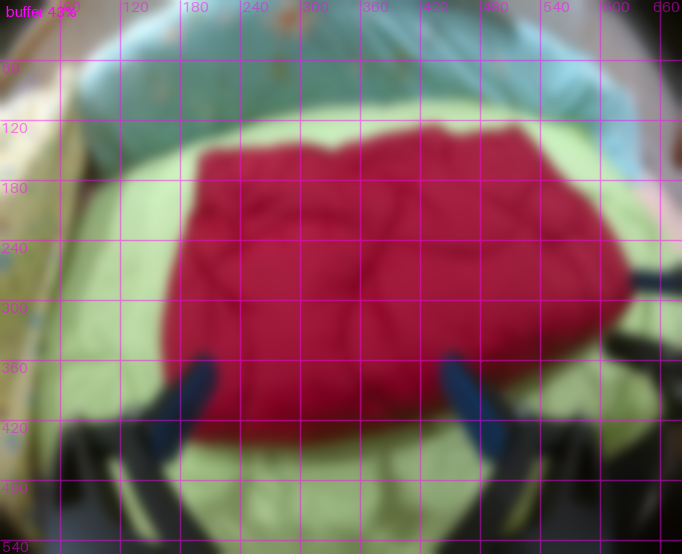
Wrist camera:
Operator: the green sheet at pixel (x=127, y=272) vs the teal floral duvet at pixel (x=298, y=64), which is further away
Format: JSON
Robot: {"result": "teal floral duvet"}
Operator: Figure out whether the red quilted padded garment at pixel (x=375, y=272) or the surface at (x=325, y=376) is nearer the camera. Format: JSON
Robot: {"result": "surface at (x=325, y=376)"}
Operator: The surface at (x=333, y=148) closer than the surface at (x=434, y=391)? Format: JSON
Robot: {"result": false}
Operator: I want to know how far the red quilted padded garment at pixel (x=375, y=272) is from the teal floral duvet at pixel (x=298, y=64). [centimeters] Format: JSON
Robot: {"result_cm": 49.7}
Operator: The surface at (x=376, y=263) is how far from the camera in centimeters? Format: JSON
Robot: {"result_cm": 18.2}
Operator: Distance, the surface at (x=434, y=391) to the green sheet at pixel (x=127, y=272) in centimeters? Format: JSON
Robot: {"result_cm": 42.9}
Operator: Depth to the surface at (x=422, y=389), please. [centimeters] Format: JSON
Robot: {"result_cm": 13.9}
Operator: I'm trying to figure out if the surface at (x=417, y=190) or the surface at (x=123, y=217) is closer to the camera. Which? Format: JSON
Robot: {"result": "surface at (x=417, y=190)"}
